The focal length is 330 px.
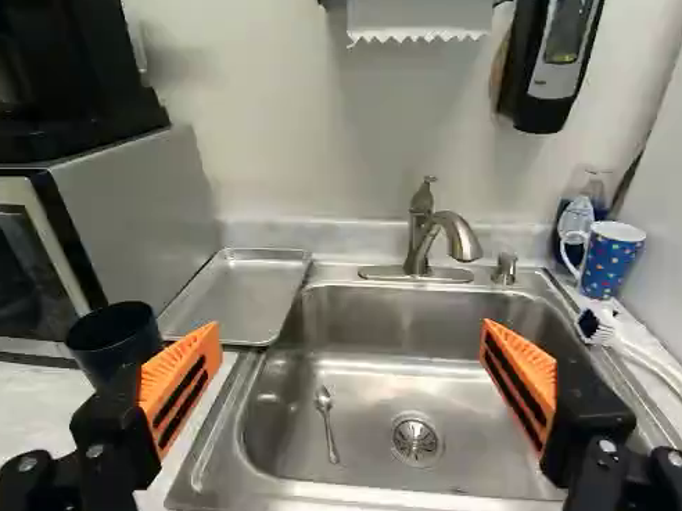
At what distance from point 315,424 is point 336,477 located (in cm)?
10.0

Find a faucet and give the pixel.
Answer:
(434, 234)

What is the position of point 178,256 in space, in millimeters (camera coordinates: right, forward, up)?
(-310, 629, -3)

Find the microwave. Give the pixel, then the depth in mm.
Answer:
[17,254], 401 mm

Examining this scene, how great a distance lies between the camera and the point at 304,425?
0.625 meters

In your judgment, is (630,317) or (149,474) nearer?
(149,474)

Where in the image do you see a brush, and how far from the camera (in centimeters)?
[668,378], 43.6 centimeters

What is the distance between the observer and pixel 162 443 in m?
0.127

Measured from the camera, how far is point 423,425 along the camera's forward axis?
0.620 m

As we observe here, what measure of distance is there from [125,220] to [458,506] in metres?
0.556

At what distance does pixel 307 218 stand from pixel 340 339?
290 millimetres

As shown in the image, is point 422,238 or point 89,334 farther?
point 422,238

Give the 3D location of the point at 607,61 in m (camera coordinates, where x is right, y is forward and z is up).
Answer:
(0.460, 0.541, 0.335)

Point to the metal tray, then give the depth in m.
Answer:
(239, 294), 0.661 m

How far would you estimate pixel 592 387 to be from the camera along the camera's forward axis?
0.115 meters

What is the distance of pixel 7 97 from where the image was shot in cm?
43.8

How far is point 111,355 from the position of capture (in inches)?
13.21

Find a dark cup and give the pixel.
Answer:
(111, 341)

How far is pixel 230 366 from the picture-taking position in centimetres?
50.1

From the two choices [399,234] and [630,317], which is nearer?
[630,317]

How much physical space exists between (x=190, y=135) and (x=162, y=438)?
644 mm

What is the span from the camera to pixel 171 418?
13.2cm

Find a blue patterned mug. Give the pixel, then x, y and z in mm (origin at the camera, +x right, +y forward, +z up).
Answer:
(610, 258), at (475, 558, -5)
